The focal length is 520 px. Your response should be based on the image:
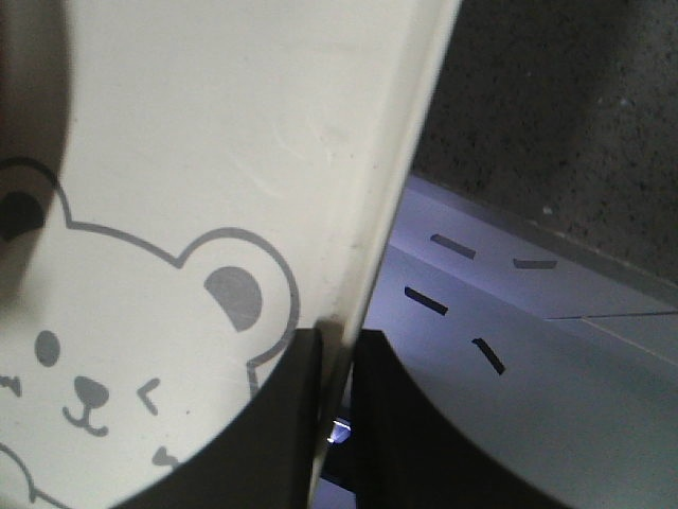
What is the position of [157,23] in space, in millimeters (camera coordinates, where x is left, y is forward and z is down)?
(50, 144, -58)

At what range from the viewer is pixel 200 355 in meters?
0.143

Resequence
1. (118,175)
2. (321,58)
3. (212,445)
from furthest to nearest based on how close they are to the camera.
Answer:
(118,175) > (321,58) > (212,445)

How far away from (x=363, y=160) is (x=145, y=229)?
6.9 cm

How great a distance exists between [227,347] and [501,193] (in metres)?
0.167

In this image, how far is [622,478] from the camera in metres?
1.031

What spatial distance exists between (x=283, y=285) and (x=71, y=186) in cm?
7.4

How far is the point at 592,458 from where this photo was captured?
1.033m

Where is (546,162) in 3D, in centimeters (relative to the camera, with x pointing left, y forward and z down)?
(-10.0, 25.7, -3.6)

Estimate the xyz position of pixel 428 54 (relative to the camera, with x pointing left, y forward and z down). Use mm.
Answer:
(-18, 108, -37)

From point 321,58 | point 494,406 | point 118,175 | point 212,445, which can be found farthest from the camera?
point 494,406

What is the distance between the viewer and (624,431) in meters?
1.029

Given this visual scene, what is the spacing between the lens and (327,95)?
13.3 cm

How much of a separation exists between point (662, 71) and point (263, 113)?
0.716 ft

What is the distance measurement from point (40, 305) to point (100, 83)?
70 millimetres

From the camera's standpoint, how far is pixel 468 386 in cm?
104.5

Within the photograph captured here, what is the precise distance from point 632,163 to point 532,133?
0.158 feet

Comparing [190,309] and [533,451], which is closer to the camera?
[190,309]

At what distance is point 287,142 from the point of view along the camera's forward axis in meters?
0.138

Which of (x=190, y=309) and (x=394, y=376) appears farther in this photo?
(x=190, y=309)

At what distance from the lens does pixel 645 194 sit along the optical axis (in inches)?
9.84

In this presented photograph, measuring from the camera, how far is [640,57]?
0.855 ft

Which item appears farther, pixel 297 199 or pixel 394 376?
pixel 297 199
